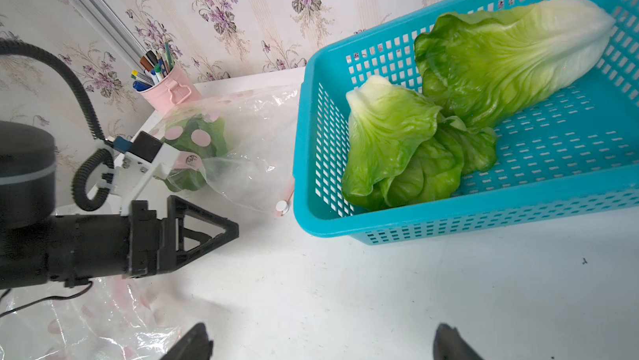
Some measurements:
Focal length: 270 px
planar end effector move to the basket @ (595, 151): right 268 mm / up 1 mm
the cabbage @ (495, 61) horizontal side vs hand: right
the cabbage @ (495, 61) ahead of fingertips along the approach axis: 229 mm
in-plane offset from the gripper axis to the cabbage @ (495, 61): right 175 mm / up 74 mm
